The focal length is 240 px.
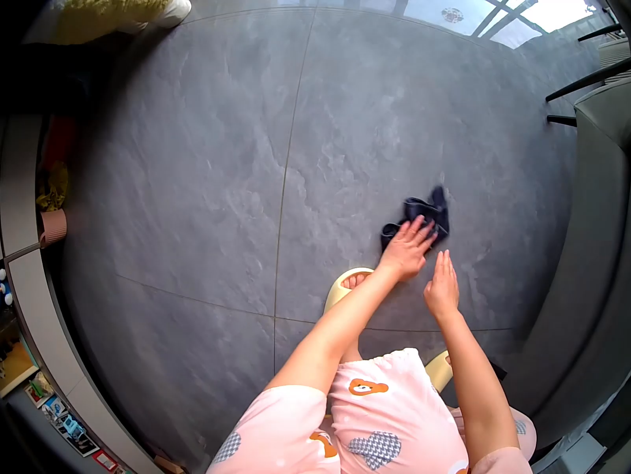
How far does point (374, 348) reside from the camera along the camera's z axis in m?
0.603

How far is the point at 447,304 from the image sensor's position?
0.397m

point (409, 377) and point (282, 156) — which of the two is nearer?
point (409, 377)

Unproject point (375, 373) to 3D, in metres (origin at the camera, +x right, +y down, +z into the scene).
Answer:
(0.084, 0.200, 0.308)

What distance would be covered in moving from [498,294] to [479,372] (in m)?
0.376

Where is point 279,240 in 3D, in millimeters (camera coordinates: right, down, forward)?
(-83, 9, 552)

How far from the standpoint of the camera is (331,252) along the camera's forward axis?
21.56 inches

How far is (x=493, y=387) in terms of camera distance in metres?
0.234

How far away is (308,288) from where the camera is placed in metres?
0.573

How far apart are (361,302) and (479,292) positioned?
1.326ft

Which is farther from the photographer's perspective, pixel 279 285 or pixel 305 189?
pixel 279 285

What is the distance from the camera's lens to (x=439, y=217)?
49.5 cm

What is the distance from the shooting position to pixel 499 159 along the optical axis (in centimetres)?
45.1

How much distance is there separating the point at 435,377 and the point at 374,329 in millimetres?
248

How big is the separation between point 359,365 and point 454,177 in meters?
0.444

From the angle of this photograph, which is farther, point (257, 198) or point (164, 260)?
point (164, 260)

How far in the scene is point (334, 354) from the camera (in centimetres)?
32.2

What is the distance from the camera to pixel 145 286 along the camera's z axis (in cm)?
62.4

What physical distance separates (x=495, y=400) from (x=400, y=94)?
0.607 m

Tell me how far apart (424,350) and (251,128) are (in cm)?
73.7

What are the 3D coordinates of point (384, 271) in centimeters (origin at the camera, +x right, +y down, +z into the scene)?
(13.5, 6.7, 45.8)
